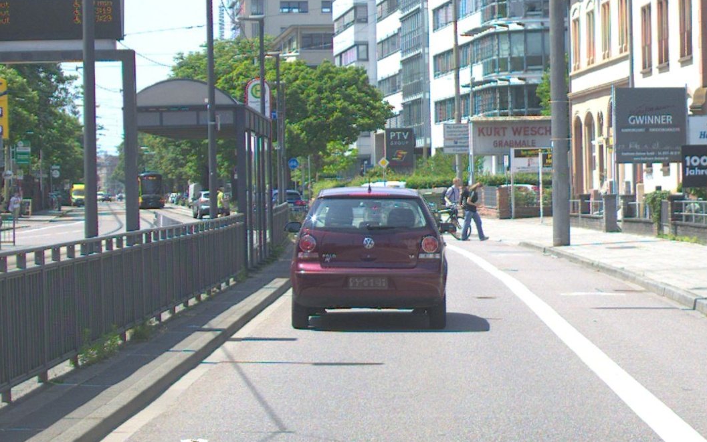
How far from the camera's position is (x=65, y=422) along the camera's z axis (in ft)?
43.4

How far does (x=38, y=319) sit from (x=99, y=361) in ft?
7.52

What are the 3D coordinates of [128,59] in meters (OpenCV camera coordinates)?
(-2.19, -1.56, 22.36)

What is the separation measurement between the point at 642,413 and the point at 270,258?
70.4ft

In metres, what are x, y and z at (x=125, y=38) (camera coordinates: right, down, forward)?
(-2.19, -1.74, 22.13)

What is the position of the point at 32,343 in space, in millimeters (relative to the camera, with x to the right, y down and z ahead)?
(-2069, 784, 14891)

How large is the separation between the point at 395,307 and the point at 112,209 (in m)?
4.29

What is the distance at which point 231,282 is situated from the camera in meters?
28.8

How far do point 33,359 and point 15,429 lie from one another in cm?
212

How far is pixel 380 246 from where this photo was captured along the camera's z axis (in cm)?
2281

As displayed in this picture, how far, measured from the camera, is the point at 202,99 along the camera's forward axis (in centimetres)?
3476

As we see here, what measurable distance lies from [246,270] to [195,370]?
526 inches

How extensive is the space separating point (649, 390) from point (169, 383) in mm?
3421

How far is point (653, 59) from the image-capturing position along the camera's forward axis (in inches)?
3094

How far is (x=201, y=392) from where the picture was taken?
636 inches

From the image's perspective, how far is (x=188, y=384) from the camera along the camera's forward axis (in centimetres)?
1684

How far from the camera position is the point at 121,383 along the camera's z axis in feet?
52.2

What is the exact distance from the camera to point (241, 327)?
22.1 meters

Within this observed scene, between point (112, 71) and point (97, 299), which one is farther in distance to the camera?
point (112, 71)
